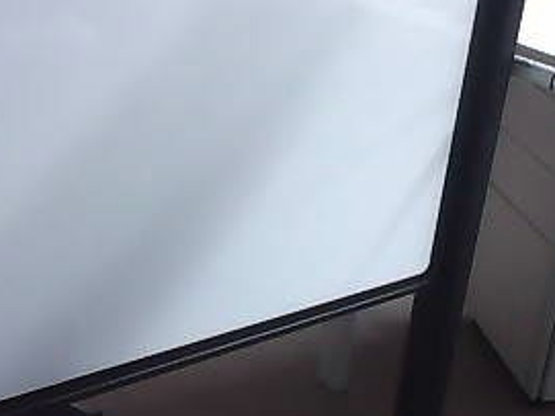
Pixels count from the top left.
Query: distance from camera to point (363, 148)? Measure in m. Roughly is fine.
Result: 0.64m
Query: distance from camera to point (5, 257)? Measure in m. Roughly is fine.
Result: 0.51m
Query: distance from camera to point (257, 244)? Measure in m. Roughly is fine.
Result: 0.61m
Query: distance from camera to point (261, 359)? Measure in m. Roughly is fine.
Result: 1.91m
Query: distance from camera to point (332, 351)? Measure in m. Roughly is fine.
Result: 1.86m
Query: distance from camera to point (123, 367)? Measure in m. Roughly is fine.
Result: 0.58m
